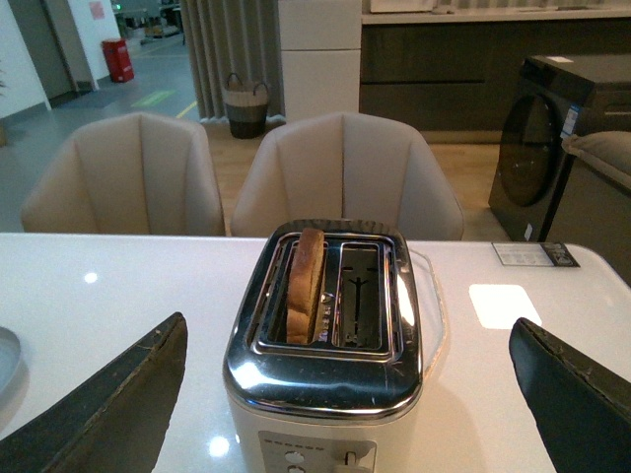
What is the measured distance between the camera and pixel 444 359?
51.4cm

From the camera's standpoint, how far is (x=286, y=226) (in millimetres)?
439

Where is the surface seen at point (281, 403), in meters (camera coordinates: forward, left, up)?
(0.259, 0.022, -0.108)

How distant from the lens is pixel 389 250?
15.74 inches

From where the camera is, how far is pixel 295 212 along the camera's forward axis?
2.935ft

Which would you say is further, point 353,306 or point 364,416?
point 353,306

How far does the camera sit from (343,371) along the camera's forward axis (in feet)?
0.895

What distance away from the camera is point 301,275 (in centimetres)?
31.2

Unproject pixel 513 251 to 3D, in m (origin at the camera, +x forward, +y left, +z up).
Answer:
(0.712, -0.360, -0.020)

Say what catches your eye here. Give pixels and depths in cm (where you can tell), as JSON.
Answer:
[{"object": "toaster", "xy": [331, 334], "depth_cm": 30.2}, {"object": "washing machine", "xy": [543, 137]}, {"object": "bread", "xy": [307, 284], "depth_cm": 30.9}]

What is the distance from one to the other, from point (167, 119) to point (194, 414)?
28.26 inches

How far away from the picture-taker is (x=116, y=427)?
7.0cm

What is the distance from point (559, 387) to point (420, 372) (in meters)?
0.203

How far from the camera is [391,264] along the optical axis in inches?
15.05

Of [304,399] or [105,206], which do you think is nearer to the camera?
[304,399]

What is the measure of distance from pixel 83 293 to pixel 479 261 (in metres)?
0.675

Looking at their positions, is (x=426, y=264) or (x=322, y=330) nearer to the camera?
(x=322, y=330)

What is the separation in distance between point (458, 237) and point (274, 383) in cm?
64.4
